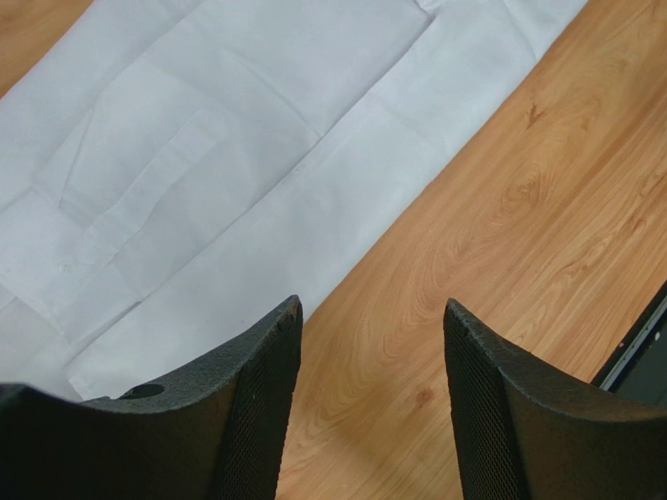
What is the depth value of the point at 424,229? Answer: It's about 371 mm away.
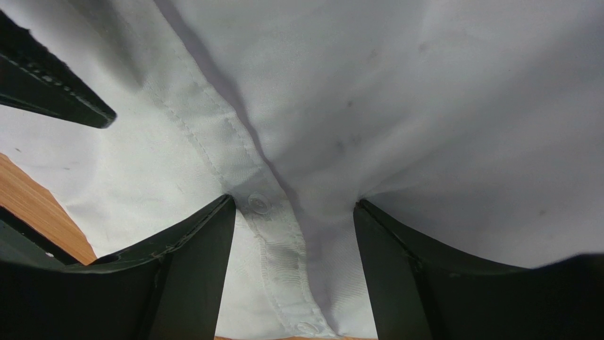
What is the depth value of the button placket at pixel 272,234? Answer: It's about 151 mm away.
